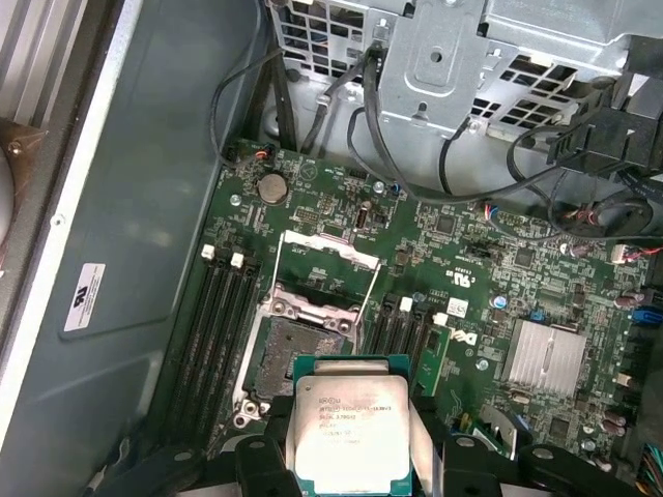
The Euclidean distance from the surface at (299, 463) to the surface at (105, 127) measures 6 in.
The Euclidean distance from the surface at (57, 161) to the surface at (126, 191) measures 2 in.
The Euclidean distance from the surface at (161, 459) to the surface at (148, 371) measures 8 in.
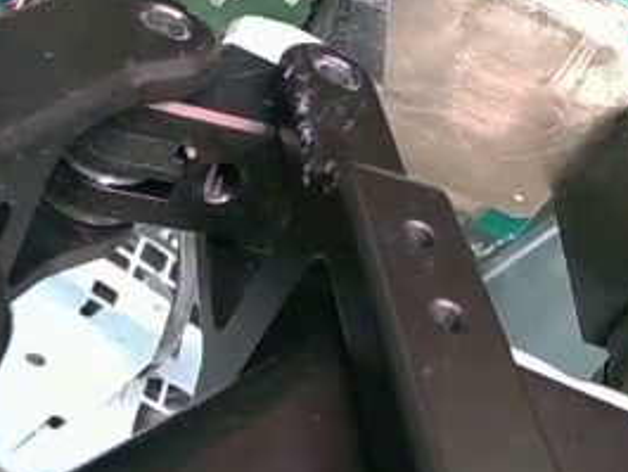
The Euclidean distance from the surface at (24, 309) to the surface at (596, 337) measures 7 in.
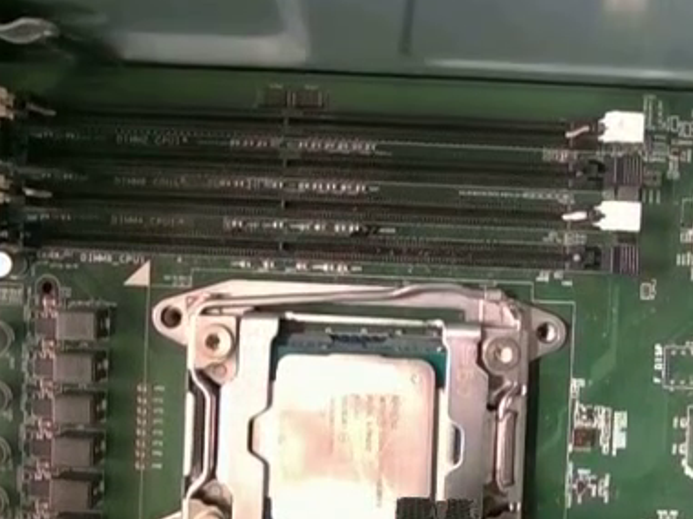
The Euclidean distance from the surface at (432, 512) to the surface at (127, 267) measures 4 in.
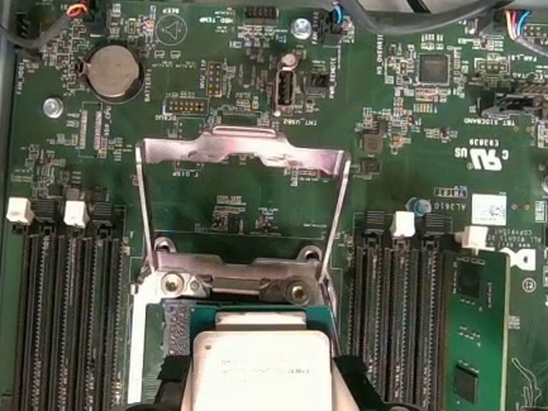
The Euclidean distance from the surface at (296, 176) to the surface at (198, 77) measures 2 in.
